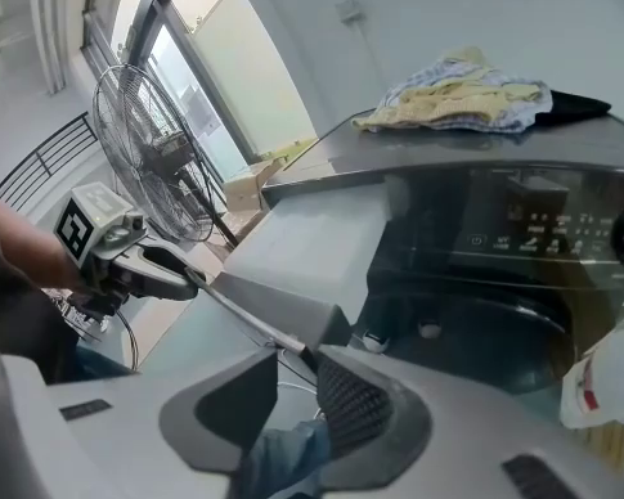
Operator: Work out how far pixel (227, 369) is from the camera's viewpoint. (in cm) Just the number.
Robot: 7.4
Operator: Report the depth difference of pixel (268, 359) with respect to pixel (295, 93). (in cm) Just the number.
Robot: -103.0
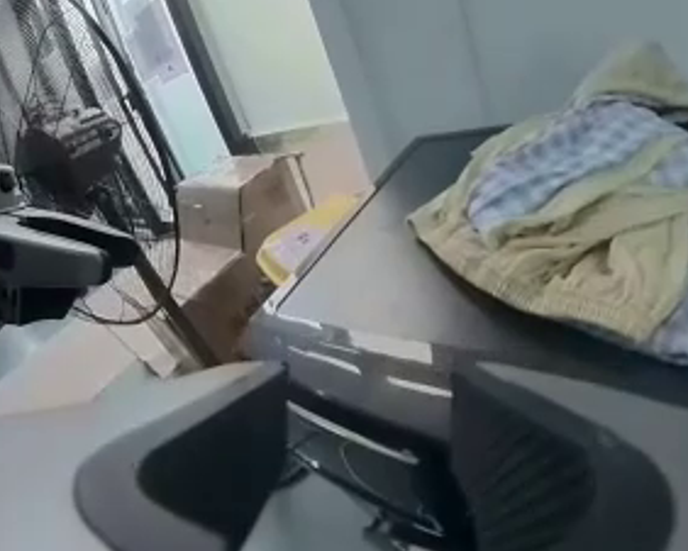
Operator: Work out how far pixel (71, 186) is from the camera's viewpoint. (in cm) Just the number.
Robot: 67.9
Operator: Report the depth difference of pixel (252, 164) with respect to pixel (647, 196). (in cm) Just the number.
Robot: 122.8
